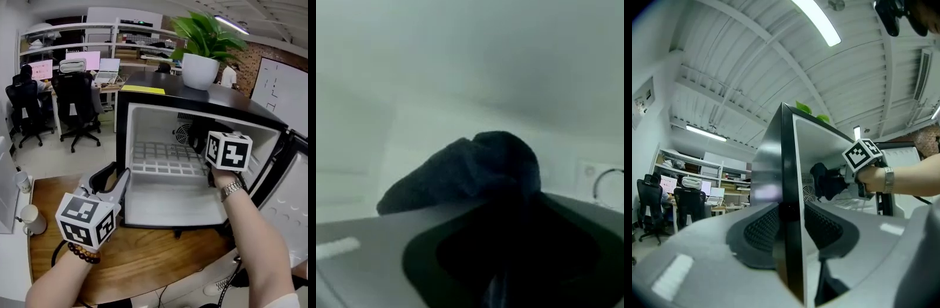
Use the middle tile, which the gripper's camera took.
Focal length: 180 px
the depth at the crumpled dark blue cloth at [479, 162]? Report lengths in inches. 4.4 inches.
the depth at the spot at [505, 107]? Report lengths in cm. 16.6 centimetres.
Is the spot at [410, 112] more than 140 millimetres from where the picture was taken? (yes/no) Yes.
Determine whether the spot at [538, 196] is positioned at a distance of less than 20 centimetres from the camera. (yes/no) Yes.
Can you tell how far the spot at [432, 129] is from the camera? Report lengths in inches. 9.1 inches.
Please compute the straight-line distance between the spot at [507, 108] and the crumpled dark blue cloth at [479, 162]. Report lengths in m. 0.079 metres.
